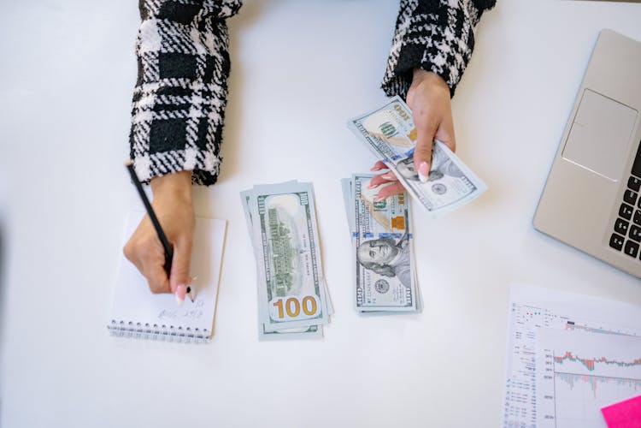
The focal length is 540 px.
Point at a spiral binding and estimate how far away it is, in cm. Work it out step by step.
Location: (158, 332)
Opposite edges: (107, 327), (210, 336)
Span in pixels = √((210 − 107)² + (336 − 327)²) = 103 px
Real span ≈ 10.1 cm
Distance = focal length × real span / span in pixels = 540 × 10.1 / 103 = 53.0 cm
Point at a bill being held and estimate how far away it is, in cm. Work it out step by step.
Location: (399, 159)
Opposite edges: (361, 115), (467, 202)
Span in pixels = √((467 − 361)² + (202 − 115)²) = 137 px
Real span ≈ 14.3 cm
Distance = focal length × real span / span in pixels = 540 × 14.3 / 137 = 56.4 cm
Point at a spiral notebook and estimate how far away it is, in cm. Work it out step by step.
Location: (165, 307)
Opposite edges: (114, 335), (225, 230)
Span in pixels = √((225 − 114)² + (335 − 230)²) = 153 px
Real span ≈ 15.1 cm
Distance = focal length × real span / span in pixels = 540 × 15.1 / 153 = 53.3 cm
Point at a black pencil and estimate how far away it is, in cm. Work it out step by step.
Location: (154, 222)
Opposite edges: (128, 160), (191, 299)
Span in pixels = √((191 − 128)² + (299 − 160)²) = 153 px
Real span ≈ 14.4 cm
Distance = focal length × real span / span in pixels = 540 × 14.4 / 153 = 50.8 cm
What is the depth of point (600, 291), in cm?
55.7
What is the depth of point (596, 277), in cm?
55.9
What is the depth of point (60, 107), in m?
0.594
